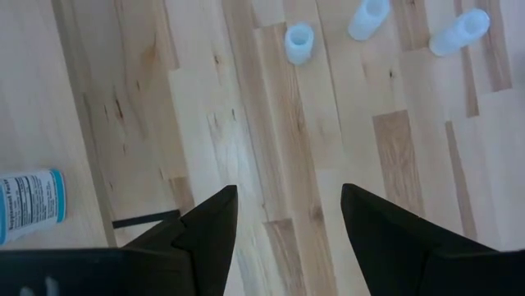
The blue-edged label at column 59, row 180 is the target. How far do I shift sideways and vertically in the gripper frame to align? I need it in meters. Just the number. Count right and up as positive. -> (-0.191, -0.048)
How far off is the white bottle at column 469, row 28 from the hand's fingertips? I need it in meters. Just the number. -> 0.310
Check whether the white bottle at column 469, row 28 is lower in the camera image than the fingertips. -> no
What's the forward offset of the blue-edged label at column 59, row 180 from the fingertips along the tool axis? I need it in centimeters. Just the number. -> 11.0
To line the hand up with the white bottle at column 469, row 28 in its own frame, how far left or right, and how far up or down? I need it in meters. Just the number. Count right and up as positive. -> (0.209, 0.082)
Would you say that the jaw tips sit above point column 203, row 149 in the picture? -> no
